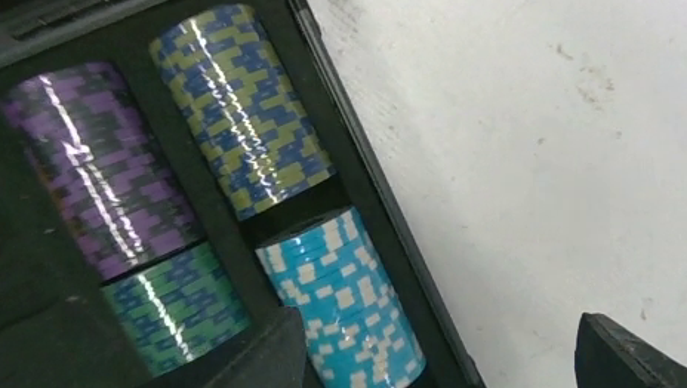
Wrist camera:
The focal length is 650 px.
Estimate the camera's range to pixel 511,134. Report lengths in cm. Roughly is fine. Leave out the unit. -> 30
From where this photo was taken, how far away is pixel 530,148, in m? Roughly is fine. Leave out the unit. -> 0.30
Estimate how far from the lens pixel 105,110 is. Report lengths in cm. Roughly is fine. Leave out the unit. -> 23
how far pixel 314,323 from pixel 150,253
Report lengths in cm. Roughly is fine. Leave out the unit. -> 6
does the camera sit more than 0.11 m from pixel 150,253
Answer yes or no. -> Yes
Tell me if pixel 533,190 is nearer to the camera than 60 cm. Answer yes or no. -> Yes
